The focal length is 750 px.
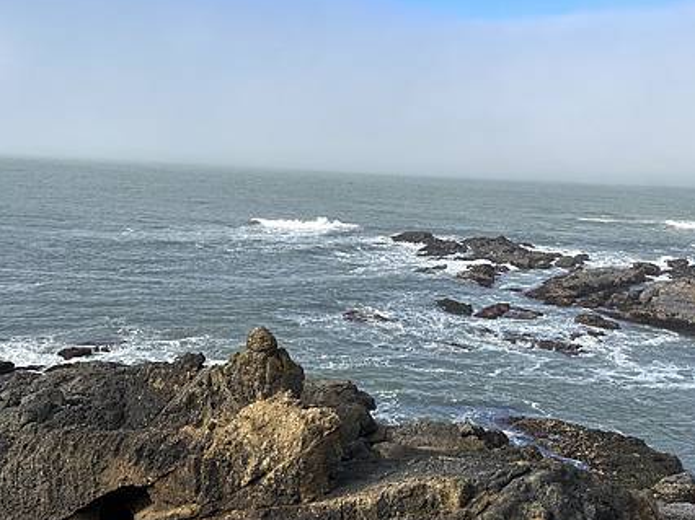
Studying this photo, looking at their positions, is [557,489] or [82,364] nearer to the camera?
[557,489]

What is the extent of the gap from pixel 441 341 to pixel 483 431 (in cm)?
1617

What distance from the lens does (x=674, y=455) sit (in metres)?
28.5

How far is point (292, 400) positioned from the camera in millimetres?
19499

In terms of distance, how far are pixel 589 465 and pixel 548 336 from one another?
1869cm

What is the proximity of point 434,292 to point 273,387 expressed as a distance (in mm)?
37035

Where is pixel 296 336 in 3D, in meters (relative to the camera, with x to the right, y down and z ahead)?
(-2.98, 4.49, 43.81)

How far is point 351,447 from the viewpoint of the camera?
819 inches

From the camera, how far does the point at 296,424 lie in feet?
60.3

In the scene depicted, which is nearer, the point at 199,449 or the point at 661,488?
the point at 199,449

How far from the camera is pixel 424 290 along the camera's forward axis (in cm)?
5781

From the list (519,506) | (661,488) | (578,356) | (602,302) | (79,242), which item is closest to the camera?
(519,506)

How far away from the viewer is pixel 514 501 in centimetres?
1690

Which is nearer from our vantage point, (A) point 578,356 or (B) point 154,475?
(B) point 154,475

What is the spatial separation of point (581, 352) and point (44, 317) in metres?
31.7

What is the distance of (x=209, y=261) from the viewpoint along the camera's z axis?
6738 centimetres

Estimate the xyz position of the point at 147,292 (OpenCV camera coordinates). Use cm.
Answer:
(-1386, 230, 5300)

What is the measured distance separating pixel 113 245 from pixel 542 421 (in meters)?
52.7

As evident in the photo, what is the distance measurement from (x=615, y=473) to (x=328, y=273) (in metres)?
40.4

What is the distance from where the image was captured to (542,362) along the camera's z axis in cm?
4040

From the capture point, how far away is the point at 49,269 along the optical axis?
58935 mm

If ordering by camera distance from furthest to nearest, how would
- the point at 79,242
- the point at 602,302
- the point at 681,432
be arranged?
the point at 79,242
the point at 602,302
the point at 681,432

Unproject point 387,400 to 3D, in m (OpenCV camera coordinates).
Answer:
(1.84, 6.43, 33.97)
